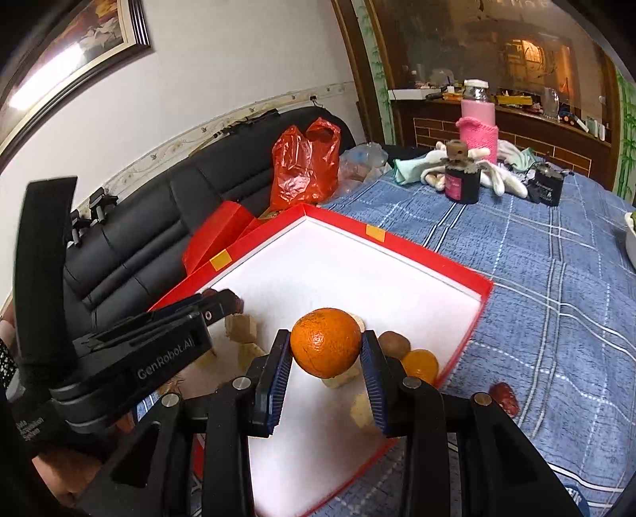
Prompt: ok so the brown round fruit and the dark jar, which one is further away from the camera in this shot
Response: the dark jar

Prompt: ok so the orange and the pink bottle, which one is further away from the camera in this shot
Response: the pink bottle

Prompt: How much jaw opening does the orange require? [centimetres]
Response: roughly 3.2 cm

